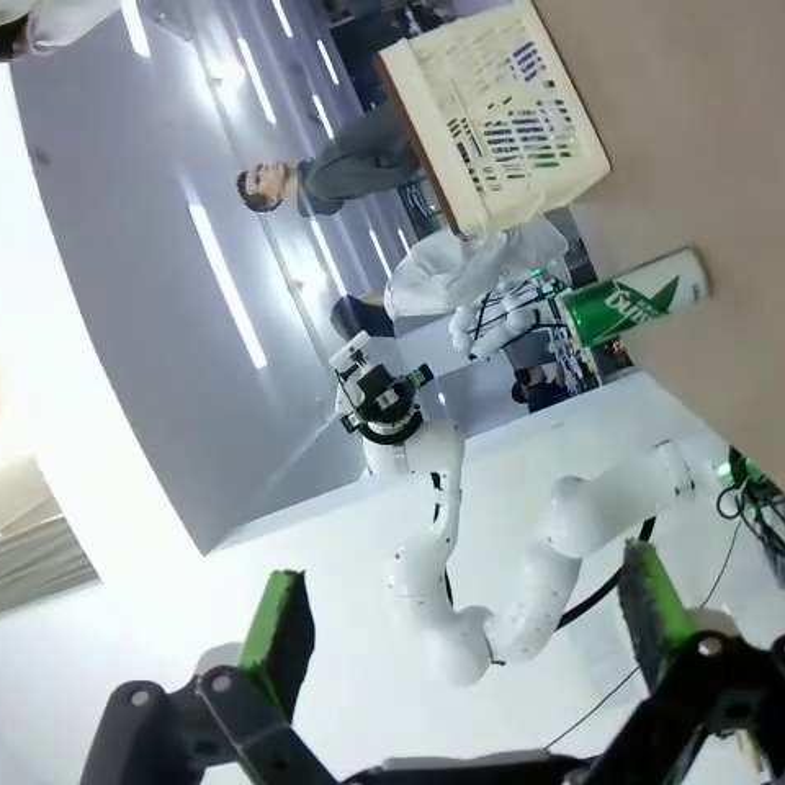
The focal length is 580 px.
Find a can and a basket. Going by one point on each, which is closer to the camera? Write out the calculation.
Can: at (597, 311), depth: about 50.7 cm
Basket: at (493, 113), depth: about 62.6 cm
Comparison: 50.7 < 62.6
Closer to the camera: can
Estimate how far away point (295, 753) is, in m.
0.072
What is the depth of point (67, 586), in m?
2.244
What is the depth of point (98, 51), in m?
2.365
